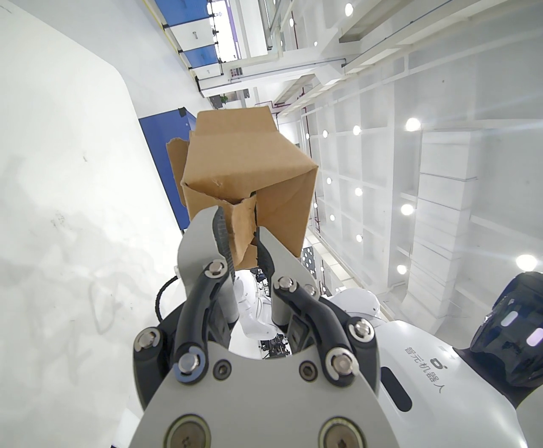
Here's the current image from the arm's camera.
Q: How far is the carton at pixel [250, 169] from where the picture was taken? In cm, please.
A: 13.6 cm.
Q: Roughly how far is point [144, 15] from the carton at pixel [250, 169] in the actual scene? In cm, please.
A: 440.7 cm.
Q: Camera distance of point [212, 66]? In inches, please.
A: 193.7 in.
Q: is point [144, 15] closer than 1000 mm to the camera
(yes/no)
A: No.
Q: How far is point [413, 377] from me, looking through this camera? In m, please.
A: 0.291 m.
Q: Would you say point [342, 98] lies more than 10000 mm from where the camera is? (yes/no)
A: No.
